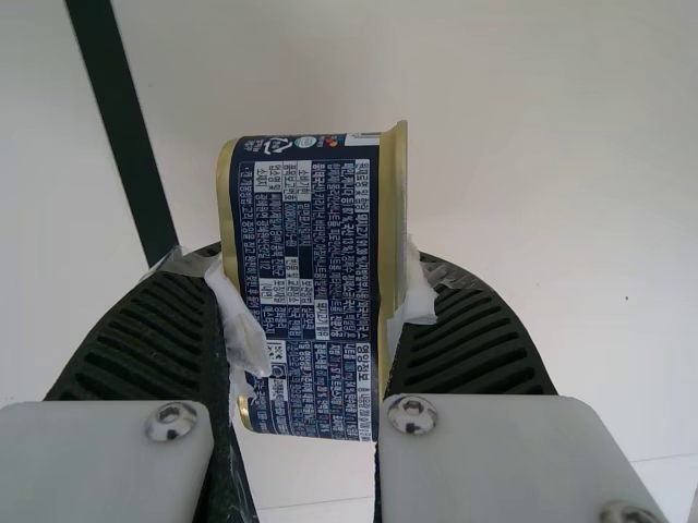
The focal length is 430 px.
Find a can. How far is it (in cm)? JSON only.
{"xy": [313, 204], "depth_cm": 9.8}
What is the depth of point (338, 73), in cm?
18.0
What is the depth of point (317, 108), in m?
0.18
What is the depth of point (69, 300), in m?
0.21
